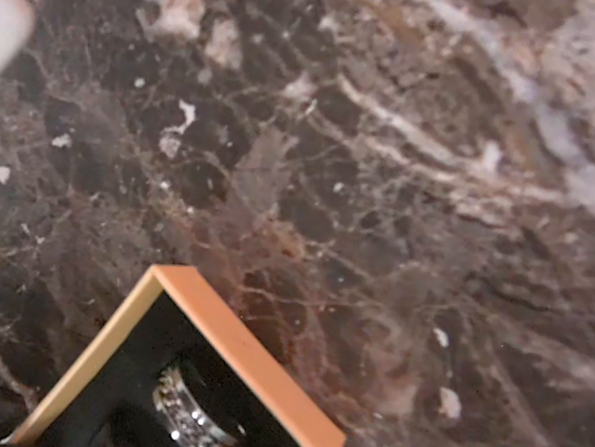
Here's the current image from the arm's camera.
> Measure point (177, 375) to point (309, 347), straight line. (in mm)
Between point (177, 375) and point (309, 347), the distance is 29 mm.
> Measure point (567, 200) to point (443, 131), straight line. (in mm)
Between point (567, 200) and point (443, 131), the distance is 24 mm.
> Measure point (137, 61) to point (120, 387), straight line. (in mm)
Between point (137, 61) and point (120, 387), the distance is 73 mm.
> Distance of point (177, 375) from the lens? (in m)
Along the camera's viewing axis, point (177, 375) is 0.128 m out.
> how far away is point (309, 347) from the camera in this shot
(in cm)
Point (309, 347) lies at roughly 13.6 cm from the camera.
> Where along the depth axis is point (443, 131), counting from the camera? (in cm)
The camera is separated from point (443, 131) by 13.6 cm.
